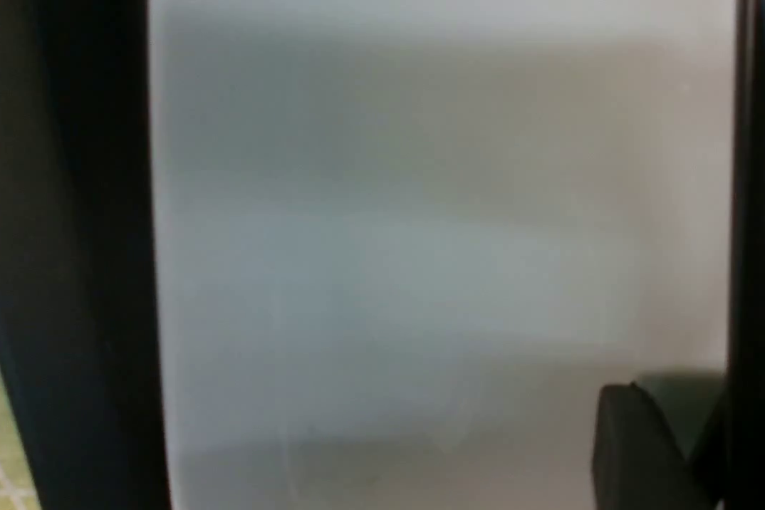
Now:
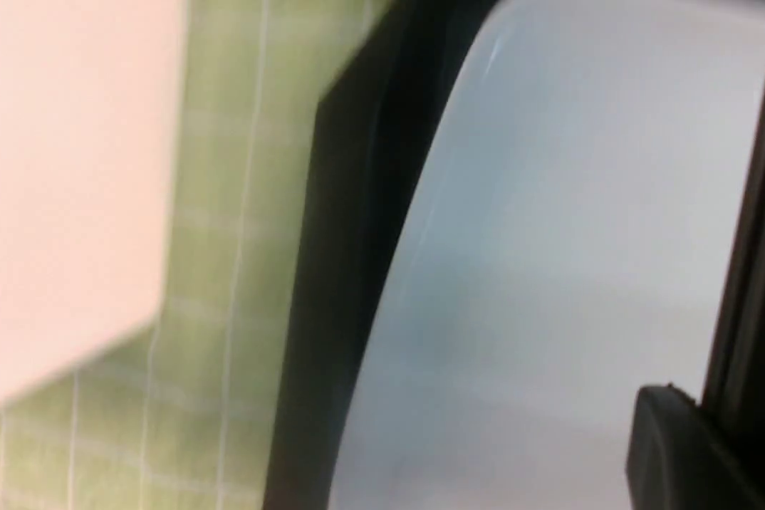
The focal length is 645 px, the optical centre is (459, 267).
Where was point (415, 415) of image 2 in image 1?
[319, 344]
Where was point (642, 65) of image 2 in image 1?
out of view
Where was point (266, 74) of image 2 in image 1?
out of view
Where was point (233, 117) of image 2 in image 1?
out of view
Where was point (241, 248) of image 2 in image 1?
out of view
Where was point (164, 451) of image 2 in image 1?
out of view
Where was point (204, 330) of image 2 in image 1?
out of view
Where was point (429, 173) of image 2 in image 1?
out of view
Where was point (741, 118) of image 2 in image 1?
out of view
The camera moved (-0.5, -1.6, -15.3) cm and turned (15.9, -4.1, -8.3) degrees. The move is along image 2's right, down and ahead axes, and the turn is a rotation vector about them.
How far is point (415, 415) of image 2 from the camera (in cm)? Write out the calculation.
In image 1: (319, 344)
Lens distortion: small
Corrected for the turn = (319, 344) rotated by (-15.9, 4.1, 8.3) degrees = (335, 514)
Disparity in y = 514 - 415 = 99 px
Pixels from centre = 514 - 267 = 247 px
Depth = (focal length * move down - pixels from centre * move ahead) / disparity = (645 * (-1.6) - 247 * (-15.3)) / 99 = (-1032 - (-3779.1)) / 99 = 2747.1 / 99 = 27.7 cm
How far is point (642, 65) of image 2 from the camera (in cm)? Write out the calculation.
In image 1: out of view, so can't triangulate
Depth ~ 22.5 cm
